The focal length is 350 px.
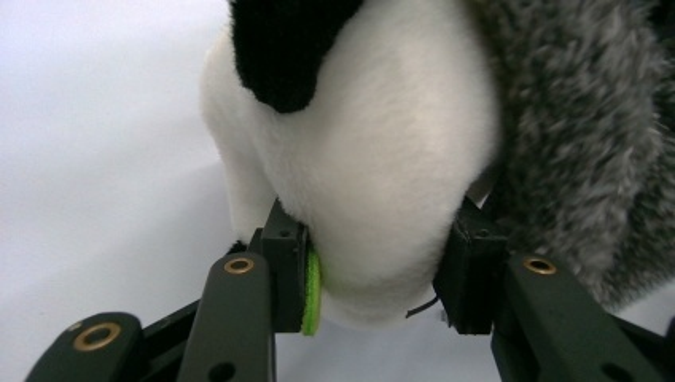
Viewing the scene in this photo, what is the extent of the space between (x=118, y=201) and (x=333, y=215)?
118 millimetres

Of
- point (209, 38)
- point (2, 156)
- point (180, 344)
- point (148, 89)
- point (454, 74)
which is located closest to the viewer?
point (180, 344)

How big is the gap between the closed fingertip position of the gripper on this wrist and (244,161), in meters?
0.044

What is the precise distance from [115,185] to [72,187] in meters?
0.016

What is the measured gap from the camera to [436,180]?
9.8cm

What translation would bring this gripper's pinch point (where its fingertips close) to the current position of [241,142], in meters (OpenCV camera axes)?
(-0.042, -0.024, 0.004)

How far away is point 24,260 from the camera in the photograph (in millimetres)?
126

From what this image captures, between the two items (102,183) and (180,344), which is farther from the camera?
(102,183)

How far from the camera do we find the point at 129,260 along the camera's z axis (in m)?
0.140

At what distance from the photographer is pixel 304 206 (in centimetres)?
8.5

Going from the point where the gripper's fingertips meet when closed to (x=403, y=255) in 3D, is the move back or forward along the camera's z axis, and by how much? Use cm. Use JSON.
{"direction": "back", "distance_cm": 2.9}

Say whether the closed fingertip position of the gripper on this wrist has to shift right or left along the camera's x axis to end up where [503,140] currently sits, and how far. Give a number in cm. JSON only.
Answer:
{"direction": "right", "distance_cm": 4.2}

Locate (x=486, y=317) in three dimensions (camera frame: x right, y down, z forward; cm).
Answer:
(3.4, 2.9, 7.9)

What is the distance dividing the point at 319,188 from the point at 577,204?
8.2 cm

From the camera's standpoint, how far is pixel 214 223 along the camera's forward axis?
16.2 centimetres

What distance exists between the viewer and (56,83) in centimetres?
17.0

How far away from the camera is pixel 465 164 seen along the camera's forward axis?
102 millimetres

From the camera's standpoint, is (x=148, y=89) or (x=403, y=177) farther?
(x=148, y=89)

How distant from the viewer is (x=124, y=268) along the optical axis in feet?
0.451

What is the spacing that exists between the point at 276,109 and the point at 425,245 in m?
0.054

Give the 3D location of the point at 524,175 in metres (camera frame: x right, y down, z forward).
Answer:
(0.058, -0.005, 0.107)

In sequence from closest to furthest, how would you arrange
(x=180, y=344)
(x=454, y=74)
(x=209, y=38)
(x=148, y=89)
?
(x=180, y=344), (x=454, y=74), (x=148, y=89), (x=209, y=38)

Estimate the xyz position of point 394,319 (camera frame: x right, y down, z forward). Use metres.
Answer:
(0.017, 0.039, 0.106)

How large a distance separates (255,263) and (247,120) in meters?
0.051

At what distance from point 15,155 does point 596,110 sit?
0.214m

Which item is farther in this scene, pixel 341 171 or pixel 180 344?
pixel 341 171

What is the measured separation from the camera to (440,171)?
0.098 m
